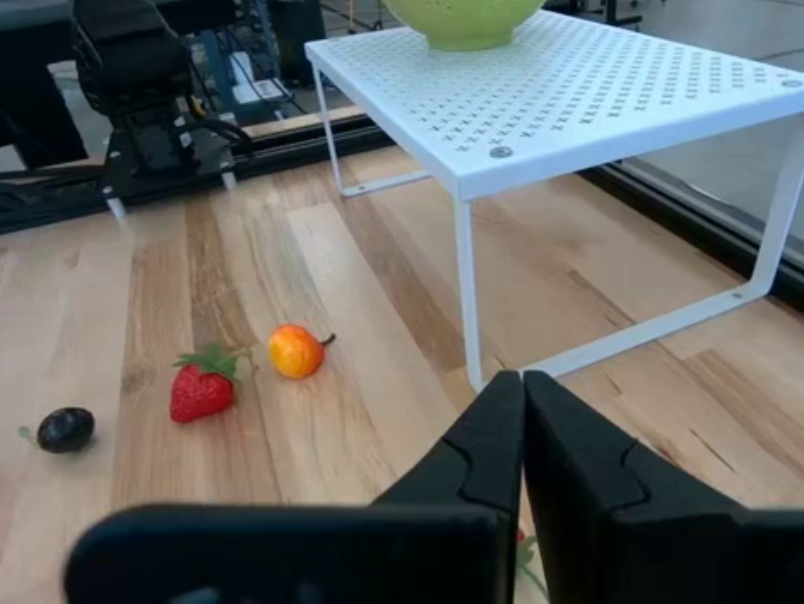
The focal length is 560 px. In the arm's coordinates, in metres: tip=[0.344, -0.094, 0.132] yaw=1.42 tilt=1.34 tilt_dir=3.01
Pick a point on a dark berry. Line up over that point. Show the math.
Dark berry: at (64, 428)
Where the gripper would land: below the picture
Gap right in the picture ≈ -0.235 m
Gap up in the picture ≈ 0.119 m
Picture right, in the arm's axes = (cos(yaw), sin(yaw)) = (cos(1.42), sin(1.42)) = (0.150, 0.989)
Picture up, in the arm's axes = (-sin(yaw), cos(yaw)) = (-0.989, 0.150)
Move = gap right × picture right + gap up × picture up = -0.235 × (0.150, 0.989) + 0.119 × (-0.989, 0.150) = (-0.153, -0.215) m
New position = tip + move = (0.344, -0.094) + (-0.153, -0.215) = (0.191, -0.309) m
Distance to move = √((-0.153)² + (-0.215)²) = 0.264 m
Lined up before the move (within 0.02 m)? 0.264 ≥ 0.02, so no
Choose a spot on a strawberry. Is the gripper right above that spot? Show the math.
Strawberry: at (204, 387)
Where the gripper would land: below the picture
Gap right in the picture ≈ -0.167 m
Gap up in the picture ≈ 0.142 m
Picture right, in the arm's axes = (cos(yaw), sin(yaw)) = (cos(1.42), sin(1.42)) = (0.150, 0.989)
Picture up, in the arm's axes = (-sin(yaw), cos(yaw)) = (-0.989, 0.150)
Move = gap right × picture right + gap up × picture up = -0.167 × (0.150, 0.989) + 0.142 × (-0.989, 0.150) = (-0.165, -0.144) m
New position = tip + move = (0.344, -0.094) + (-0.165, -0.144) = (0.179, -0.238) m
Distance to move = √((-0.165)² + (-0.144)²) = 0.219 m
Lined up (within 0.02 m)? 0.219 ≥ 0.02, so no
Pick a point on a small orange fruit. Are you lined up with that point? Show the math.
Small orange fruit: at (295, 349)
Where the gripper would land: below the picture
Gap right in the picture ≈ -0.124 m
Gap up in the picture ≈ 0.171 m
Picture right, in the arm's axes = (cos(yaw), sin(yaw)) = (cos(1.42), sin(1.42)) = (0.150, 0.989)
Picture up, in the arm's axes = (-sin(yaw), cos(yaw)) = (-0.989, 0.150)
Move = gap right × picture right + gap up × picture up = -0.124 × (0.150, 0.989) + 0.171 × (-0.989, 0.150) = (-0.188, -0.097) m
New position = tip + move = (0.344, -0.094) + (-0.188, -0.097) = (0.156, -0.191) m
Distance to move = √((-0.188)² + (-0.097)²) = 0.212 m
Lined up (within 0.02 m)? 0.212 ≥ 0.02, so no
